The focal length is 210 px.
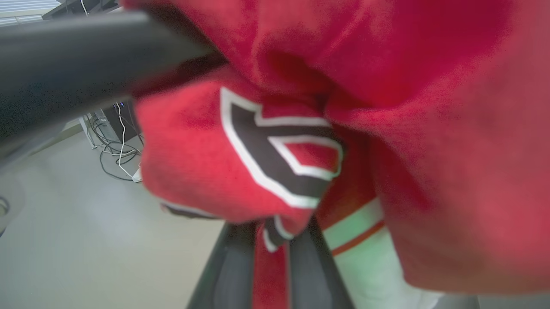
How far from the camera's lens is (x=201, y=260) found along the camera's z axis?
66.5cm

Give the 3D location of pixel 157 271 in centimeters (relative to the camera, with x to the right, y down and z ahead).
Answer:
(-36.8, 37.6, 65.6)

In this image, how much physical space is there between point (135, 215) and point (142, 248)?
216 millimetres

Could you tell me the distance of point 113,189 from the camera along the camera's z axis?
1091mm

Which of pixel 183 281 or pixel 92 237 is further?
pixel 92 237

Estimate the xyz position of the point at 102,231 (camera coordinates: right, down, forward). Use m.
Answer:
(-0.708, 0.323, 0.845)

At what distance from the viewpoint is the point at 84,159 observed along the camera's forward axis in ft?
4.84

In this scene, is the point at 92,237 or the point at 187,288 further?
the point at 92,237

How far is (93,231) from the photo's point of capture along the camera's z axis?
2.786 feet

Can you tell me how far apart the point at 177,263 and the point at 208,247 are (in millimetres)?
106

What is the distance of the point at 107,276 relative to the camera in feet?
2.16

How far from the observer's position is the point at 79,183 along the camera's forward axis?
1.21 m

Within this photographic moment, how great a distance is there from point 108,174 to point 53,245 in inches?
19.61

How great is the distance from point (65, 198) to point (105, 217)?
16.66 inches

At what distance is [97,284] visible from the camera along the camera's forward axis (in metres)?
0.64

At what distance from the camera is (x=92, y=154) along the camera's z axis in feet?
4.99
